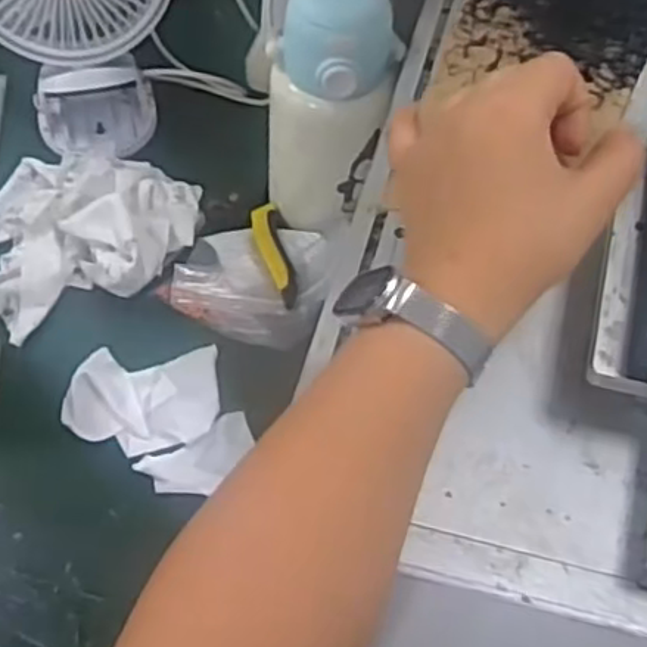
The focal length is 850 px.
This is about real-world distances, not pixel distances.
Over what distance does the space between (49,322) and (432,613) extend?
1.212ft

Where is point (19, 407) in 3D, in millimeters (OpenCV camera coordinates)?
(-208, 58, 570)

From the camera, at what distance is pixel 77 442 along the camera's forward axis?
0.549 m

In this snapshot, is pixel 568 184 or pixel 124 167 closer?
pixel 568 184

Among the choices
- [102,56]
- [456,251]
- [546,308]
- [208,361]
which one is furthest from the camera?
[102,56]

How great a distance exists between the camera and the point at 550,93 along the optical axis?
0.347 m

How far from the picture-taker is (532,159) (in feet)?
1.106

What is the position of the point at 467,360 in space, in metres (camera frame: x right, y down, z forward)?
(0.058, 0.016, 0.342)

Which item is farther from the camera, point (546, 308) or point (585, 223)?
point (546, 308)

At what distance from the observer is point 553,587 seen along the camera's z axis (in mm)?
357

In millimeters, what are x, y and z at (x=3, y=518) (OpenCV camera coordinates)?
(-203, 124, 520)

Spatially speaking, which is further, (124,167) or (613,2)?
(124,167)

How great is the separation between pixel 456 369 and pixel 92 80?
1.478 ft

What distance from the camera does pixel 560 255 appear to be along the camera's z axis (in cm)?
34.5

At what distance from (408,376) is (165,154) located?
0.501 metres

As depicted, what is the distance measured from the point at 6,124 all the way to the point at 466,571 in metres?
0.540

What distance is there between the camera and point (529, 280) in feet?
1.128

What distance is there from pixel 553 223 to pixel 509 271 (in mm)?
25

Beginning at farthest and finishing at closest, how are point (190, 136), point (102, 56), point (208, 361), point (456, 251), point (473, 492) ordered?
1. point (190, 136)
2. point (102, 56)
3. point (208, 361)
4. point (473, 492)
5. point (456, 251)

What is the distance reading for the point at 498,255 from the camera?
0.338 meters

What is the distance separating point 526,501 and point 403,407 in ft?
0.294

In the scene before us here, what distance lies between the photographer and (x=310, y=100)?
1.878ft

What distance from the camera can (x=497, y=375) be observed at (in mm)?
415
